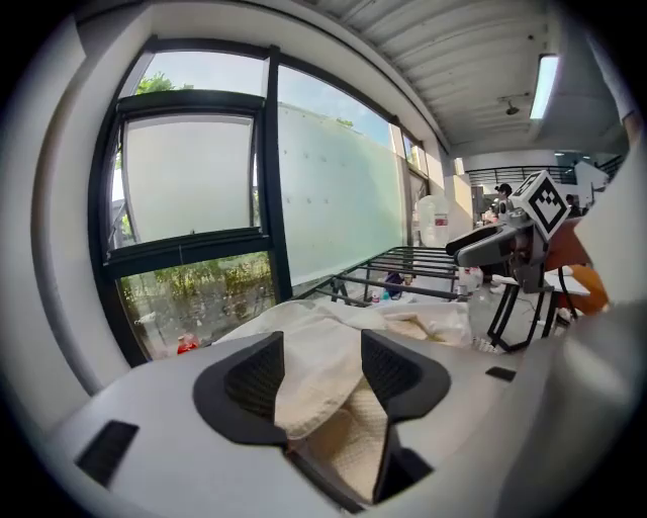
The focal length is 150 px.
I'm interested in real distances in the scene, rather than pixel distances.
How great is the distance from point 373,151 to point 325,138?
66.0 centimetres

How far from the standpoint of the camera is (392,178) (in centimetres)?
162.1

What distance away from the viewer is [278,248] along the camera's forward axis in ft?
2.57

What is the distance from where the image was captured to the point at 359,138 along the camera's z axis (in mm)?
1229

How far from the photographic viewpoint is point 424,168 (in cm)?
217.4

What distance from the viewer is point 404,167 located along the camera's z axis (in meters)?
1.63

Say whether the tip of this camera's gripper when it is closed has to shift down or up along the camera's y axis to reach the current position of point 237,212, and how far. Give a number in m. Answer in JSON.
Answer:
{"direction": "up", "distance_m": 0.300}

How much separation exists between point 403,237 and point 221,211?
196.3 centimetres

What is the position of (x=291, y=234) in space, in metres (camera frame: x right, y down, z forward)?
(-0.204, -0.155, 0.936)

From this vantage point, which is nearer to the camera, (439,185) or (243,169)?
(243,169)

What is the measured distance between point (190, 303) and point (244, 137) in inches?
38.44

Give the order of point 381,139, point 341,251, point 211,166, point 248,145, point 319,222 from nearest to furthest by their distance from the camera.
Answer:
point 211,166 → point 248,145 → point 319,222 → point 341,251 → point 381,139

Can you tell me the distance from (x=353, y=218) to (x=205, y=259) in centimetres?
109.1

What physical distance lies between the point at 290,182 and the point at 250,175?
0.25 metres

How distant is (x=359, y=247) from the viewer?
52.73 inches

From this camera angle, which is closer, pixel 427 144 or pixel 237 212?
pixel 237 212

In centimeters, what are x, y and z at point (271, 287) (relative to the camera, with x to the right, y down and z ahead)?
(-32.6, 17.9, 90.4)

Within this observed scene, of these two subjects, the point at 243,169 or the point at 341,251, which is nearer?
the point at 243,169

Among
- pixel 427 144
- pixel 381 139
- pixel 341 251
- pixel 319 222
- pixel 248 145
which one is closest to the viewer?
pixel 248 145

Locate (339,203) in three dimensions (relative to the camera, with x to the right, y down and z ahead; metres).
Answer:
(0.117, -0.432, 1.148)

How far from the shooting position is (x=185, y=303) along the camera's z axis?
629 millimetres

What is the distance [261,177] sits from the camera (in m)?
0.71

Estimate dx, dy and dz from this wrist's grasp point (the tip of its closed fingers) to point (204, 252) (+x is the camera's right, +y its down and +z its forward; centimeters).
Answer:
(-54.9, -8.3, 47.7)

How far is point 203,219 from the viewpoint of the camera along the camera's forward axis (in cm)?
63.8

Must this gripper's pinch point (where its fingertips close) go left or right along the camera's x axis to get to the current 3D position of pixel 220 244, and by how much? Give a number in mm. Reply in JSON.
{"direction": "left", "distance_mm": 490}

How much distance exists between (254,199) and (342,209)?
67.3 cm

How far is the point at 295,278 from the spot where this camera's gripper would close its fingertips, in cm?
89.2
